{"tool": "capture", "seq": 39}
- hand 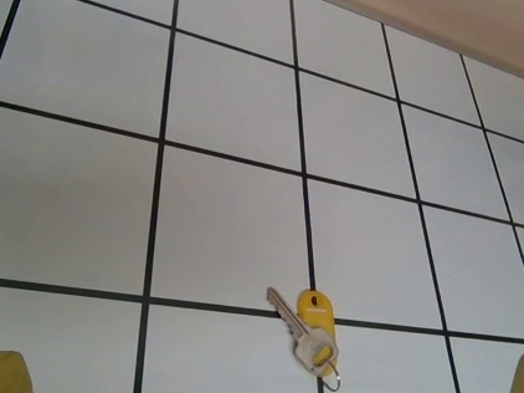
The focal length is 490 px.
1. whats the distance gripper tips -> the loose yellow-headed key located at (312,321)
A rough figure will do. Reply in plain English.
The loose yellow-headed key located at (312,321) is 20 cm away.
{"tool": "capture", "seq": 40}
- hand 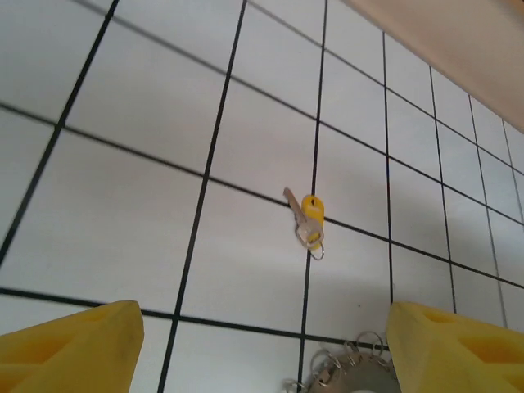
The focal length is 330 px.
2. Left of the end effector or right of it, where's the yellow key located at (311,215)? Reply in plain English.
I'd say right.
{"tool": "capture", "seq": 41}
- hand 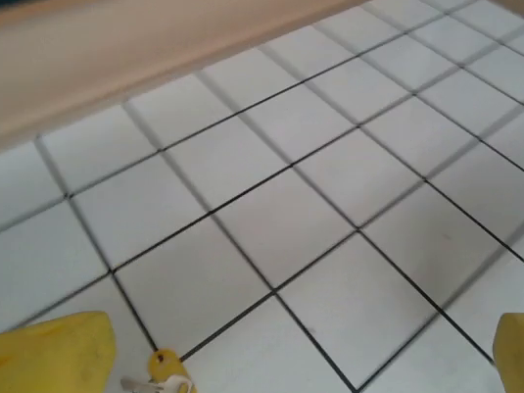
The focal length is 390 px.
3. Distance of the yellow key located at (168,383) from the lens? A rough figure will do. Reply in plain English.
Roughly 28 cm from the viewpoint.
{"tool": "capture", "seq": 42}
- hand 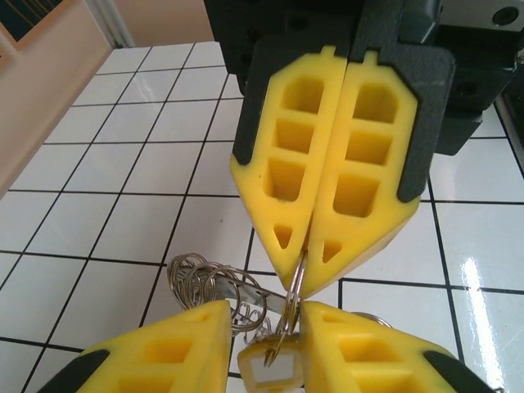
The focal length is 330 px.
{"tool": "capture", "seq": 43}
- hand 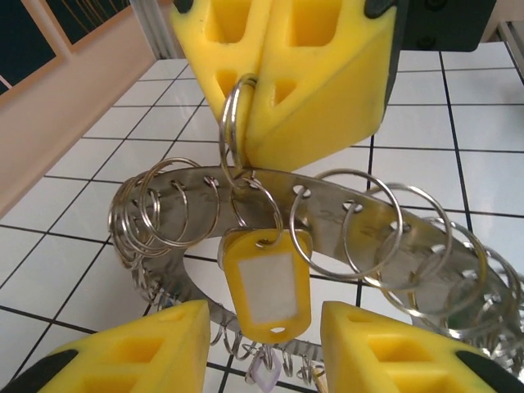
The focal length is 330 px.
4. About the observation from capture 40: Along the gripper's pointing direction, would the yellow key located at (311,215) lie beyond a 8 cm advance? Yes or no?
yes
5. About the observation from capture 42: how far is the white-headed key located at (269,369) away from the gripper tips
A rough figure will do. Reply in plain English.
Roughly 3 cm.
